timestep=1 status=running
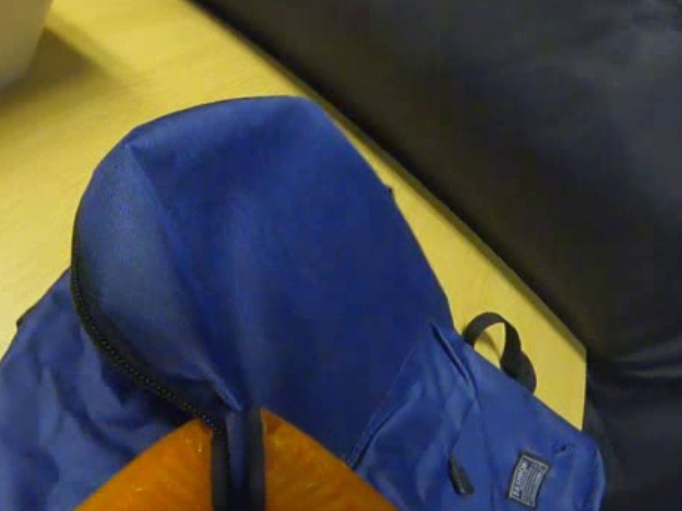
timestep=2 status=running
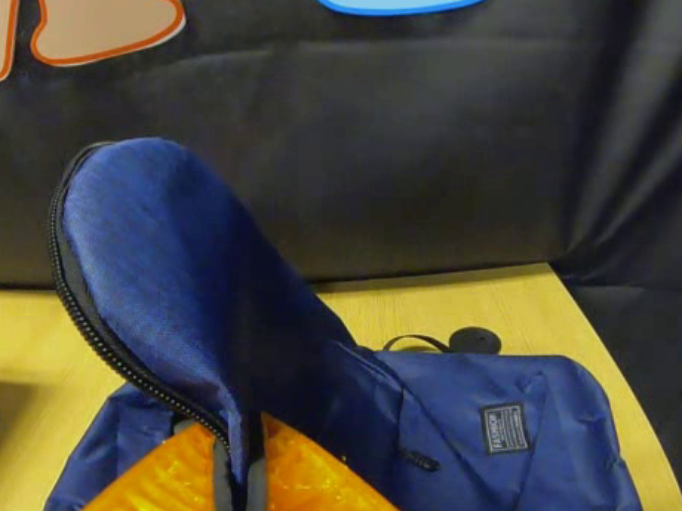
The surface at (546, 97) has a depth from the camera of 40.2 cm.
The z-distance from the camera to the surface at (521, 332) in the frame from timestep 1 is 44.4 cm.
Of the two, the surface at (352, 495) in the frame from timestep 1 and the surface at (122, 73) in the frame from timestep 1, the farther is the surface at (122, 73) in the frame from timestep 1.
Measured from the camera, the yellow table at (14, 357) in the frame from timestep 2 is 46.0 cm away.
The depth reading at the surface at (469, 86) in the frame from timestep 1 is 37.2 cm.
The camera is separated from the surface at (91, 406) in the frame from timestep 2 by 41.1 cm.
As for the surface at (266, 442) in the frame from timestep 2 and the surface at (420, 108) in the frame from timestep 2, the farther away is the surface at (420, 108) in the frame from timestep 2.
